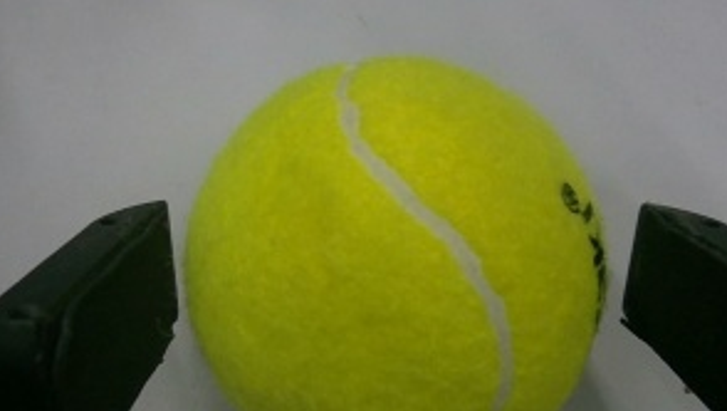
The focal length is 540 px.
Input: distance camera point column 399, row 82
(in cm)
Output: ~7.0 cm.
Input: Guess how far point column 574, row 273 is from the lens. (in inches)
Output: ~2.6 in.
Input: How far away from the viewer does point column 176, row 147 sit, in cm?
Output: ~13.9 cm.
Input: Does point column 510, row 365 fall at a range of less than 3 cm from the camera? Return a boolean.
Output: False
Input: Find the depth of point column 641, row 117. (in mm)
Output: ~137 mm.
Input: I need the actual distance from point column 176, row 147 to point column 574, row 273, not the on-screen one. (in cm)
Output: ~10.7 cm.
